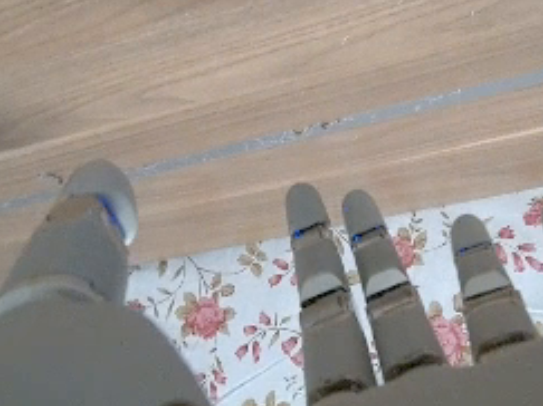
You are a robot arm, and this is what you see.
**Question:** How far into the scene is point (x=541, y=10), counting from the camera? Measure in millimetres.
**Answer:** about 325 mm

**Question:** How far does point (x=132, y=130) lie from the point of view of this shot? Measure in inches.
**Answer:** about 16 in

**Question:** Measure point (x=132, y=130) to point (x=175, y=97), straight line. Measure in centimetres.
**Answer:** about 6 cm

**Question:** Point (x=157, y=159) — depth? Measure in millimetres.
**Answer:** about 466 mm

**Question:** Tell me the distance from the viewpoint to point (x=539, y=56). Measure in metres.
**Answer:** about 0.37 m

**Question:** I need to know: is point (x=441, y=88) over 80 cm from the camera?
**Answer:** no

